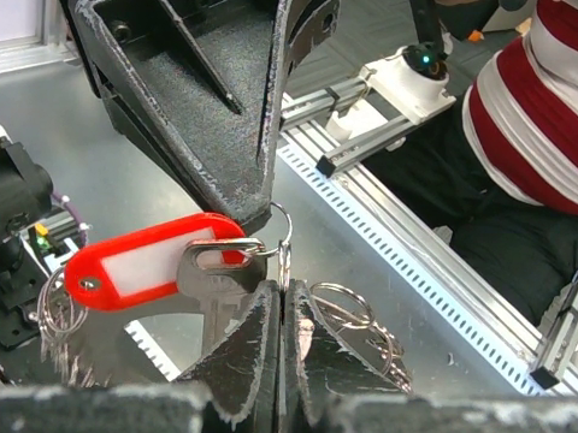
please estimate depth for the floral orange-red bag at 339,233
I can't spot any floral orange-red bag.
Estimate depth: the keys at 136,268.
About 142 millimetres.
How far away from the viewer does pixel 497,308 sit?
Looks like 762 millimetres.
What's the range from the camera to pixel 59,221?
Pixel 59,221 sits about 574 millimetres away.
